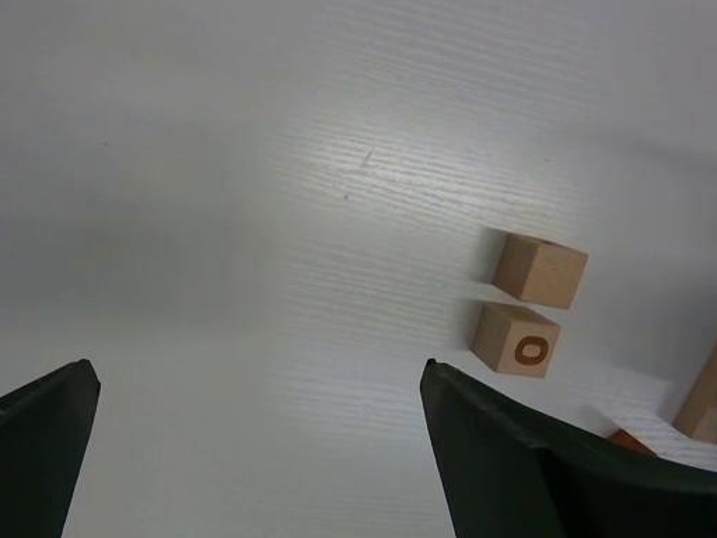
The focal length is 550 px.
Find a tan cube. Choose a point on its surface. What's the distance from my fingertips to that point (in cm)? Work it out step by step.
Where the fingertips would meet: pixel (256, 373), depth ≈ 14.9 cm
Tan cube: pixel (514, 342), depth ≈ 28.2 cm
Forward = object depth − fingertip depth = 28.2 − 14.9 = 13.3 cm
Right of the fingertips ≈ 12.7 cm
Down from the fingertips ≈ 0.1 cm
Total distance = √(forward² + right² + down²) = √(13.3² + 12.7² + 0.1²) = 18.4 cm
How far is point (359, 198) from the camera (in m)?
0.277
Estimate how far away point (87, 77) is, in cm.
24.6
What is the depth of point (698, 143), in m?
0.289
